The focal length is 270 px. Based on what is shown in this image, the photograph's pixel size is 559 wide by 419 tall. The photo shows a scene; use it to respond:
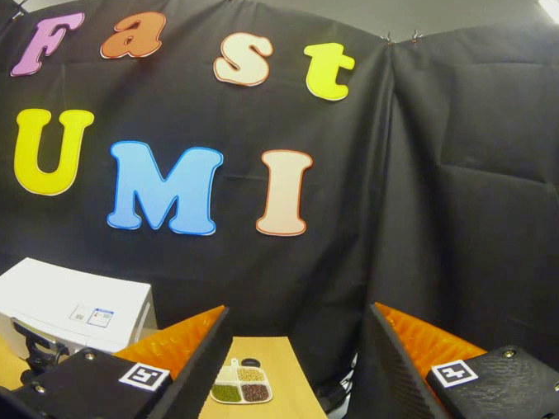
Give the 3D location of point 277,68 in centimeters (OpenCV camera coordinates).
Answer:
(-1.3, -53.4, 77.3)

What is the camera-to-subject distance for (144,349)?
0.310 feet

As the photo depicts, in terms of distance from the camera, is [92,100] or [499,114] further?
[92,100]

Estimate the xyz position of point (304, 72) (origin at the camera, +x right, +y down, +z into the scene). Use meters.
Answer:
(0.079, -0.536, 0.802)

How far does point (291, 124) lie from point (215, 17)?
1.762 feet

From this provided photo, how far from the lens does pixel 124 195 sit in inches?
26.88

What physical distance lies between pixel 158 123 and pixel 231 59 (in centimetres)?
33.0

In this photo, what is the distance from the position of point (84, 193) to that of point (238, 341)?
69.2 cm

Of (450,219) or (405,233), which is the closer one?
(450,219)

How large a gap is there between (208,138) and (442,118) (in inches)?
27.69

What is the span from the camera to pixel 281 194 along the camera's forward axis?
0.81 meters

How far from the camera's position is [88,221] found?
65.5 cm

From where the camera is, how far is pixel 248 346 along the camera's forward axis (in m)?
0.71

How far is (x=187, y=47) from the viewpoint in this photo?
2.179ft

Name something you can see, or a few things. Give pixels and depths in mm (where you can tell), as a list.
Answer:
- tray [240, 385]: 524 mm
- microwave [68, 311]

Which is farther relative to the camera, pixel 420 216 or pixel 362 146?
pixel 362 146

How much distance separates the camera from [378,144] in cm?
86.8

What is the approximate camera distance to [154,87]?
0.66 m
